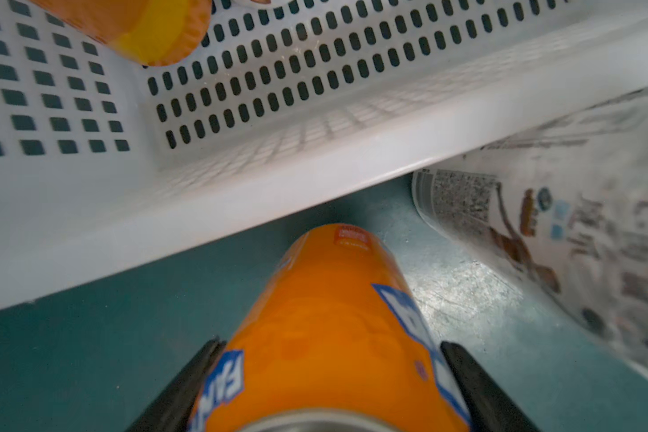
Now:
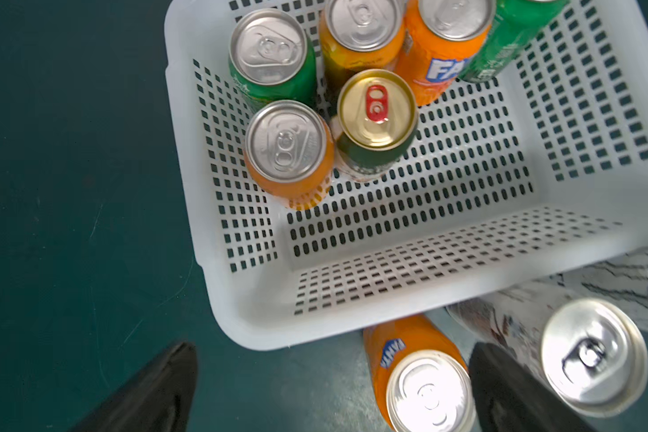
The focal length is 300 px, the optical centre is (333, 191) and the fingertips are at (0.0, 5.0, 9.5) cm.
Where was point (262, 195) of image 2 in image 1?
[83, 40]
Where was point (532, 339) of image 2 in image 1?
[627, 237]
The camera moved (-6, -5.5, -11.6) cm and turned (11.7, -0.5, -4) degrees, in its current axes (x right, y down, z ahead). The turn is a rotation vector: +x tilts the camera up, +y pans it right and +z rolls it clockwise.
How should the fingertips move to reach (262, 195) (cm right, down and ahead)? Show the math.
In image 1: (83, 40)
Lens distortion: small
Corrected for the turn = (83, 40) rotated by (-11.7, 0.5, 4) degrees = (115, 96)
Parallax in x = 115 − 262 = -147 px
Pixels from centre = 115 − 333 = -218 px
Depth = (focal length × move right − pixels from centre × move ahead) ÷ parallax = (300 × (-6) − (-218) × (-11.6)) ÷ (-147) = (-1800 − 2528.8) ÷ (-147) = -4328.8 ÷ (-147) = 29.4 cm
Right of the camera = (x − centre x) × depth ÷ focal length = (262 − 333) × 29.4 ÷ 300 = -7.0 cm
Down from the camera = (y − centre y) × depth ÷ focal length = (195 − 191) × 29.4 ÷ 300 = 0.4 cm
From the fingertips = (right, down, depth) − fingertips = (-7.0, 0.4, 29.4) − (0.0, 5.0, 9.5) = (-7.0, -4.6, 19.9) cm
Between the fingers? no
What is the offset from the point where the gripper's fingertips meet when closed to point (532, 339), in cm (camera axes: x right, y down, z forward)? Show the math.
In image 1: (627, 237)
Lens distortion: small
Corrected for the turn = (627, 237) rotated by (-11.7, 0.5, 4) degrees = (644, 326)
Parallax in x = 644 − 532 = 112 px
Pixels from centre = 644 − 333 = 311 px
Depth = (focal length × move right − pixels from centre × move ahead) ÷ parallax = (300 × (-6) − 311 × (-11.6)) ÷ 112 = (-1800 − (-3607.6)) ÷ 112 = 1807.6 ÷ 112 = 16.1 cm
Right of the camera ≈ 10.7 cm
Down from the camera ≈ 7.5 cm
From the fingertips = (right, down, depth) − fingertips = (10.7, 7.5, 16.1) − (0.0, 5.0, 9.5) = (10.7, 2.5, 6.6) cm
Between the fingers? no
